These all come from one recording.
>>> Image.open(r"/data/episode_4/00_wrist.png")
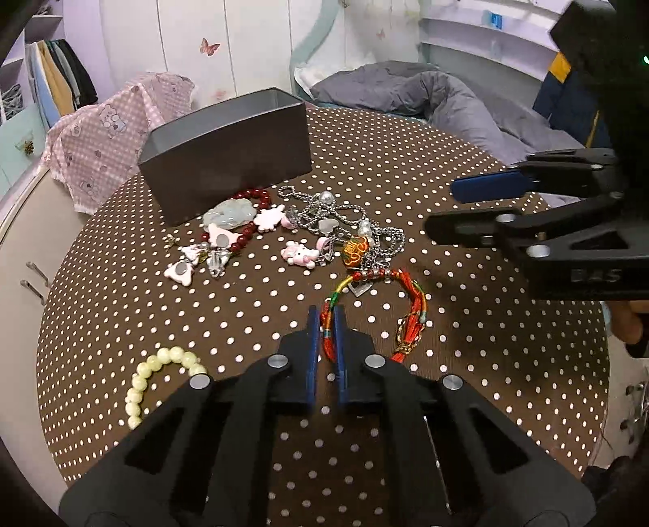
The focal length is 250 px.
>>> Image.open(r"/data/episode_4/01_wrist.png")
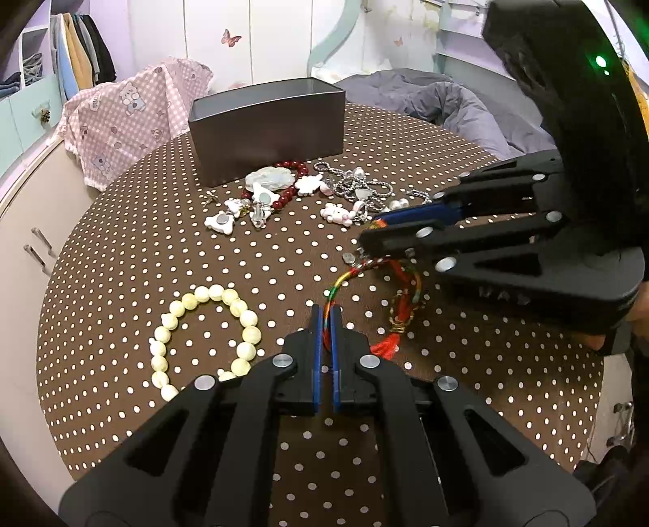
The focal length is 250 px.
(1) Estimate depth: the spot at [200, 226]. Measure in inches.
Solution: 6.9 inches.
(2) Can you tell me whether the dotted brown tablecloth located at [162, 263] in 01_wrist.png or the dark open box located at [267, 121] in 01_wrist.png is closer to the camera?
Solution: The dotted brown tablecloth.
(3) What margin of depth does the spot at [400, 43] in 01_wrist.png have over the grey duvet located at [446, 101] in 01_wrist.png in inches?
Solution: 18.9 inches.
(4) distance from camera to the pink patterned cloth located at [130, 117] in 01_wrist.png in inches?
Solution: 23.4 inches.
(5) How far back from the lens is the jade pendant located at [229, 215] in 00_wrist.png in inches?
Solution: 7.0 inches.
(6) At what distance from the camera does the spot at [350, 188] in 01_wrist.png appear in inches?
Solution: 7.7 inches.
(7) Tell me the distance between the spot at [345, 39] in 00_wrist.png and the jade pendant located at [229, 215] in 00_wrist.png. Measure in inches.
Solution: 72.0 inches.
